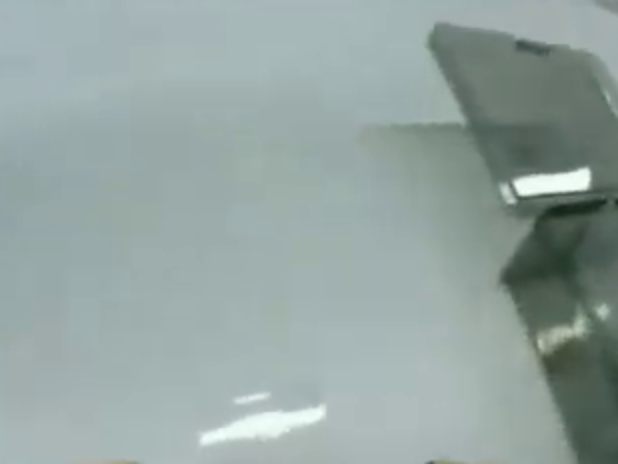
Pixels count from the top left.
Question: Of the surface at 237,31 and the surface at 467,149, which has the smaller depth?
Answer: The surface at 467,149.

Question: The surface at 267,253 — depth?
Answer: 7.6 inches.

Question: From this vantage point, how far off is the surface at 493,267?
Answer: 8.1 inches.

